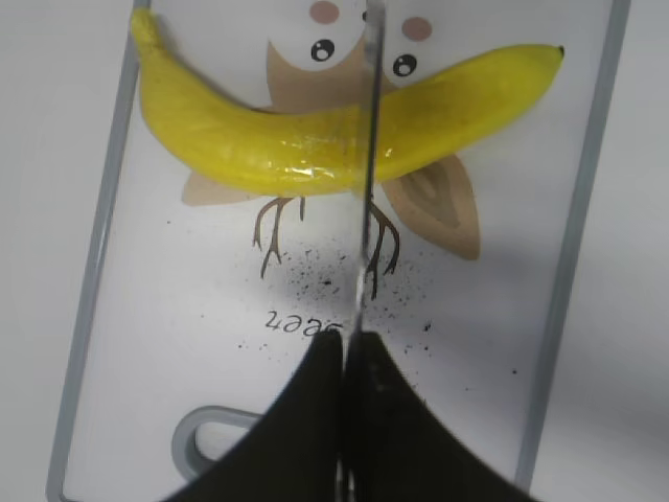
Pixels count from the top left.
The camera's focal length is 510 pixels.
> Give the pixel coordinates of a banana.
262,137
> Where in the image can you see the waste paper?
Not in view.
